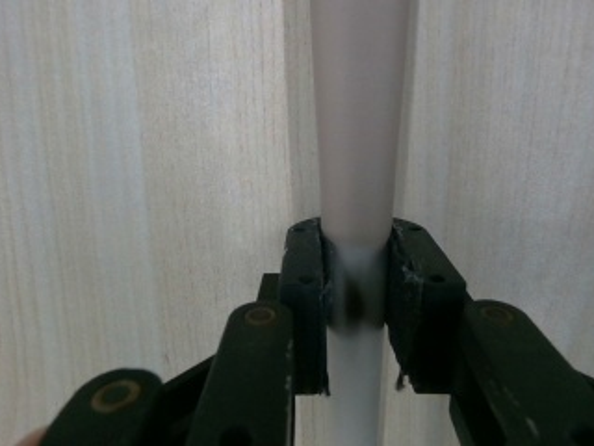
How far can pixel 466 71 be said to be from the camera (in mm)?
103

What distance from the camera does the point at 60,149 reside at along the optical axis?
0.116m

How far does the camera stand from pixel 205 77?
10.9 cm

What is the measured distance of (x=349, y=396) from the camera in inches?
3.71

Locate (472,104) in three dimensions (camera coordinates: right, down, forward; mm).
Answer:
(47, -31, 104)

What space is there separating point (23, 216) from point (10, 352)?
1.69 inches

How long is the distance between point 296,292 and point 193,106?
0.208ft

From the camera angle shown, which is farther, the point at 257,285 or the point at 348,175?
the point at 257,285

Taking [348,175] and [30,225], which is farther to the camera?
[30,225]

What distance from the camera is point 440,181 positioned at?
0.108 meters

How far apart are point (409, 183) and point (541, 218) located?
3.8 cm

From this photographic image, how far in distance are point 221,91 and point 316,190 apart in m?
0.037

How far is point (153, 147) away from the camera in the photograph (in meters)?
0.113

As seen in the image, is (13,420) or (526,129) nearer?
(526,129)

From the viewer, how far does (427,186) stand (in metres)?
0.109

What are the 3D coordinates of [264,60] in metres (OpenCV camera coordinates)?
(-0.008, -0.043, 0.107)

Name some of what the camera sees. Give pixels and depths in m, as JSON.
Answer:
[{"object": "wooden utensil handle", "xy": [355, 140], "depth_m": 0.074}]

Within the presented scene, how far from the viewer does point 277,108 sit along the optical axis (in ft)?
0.356
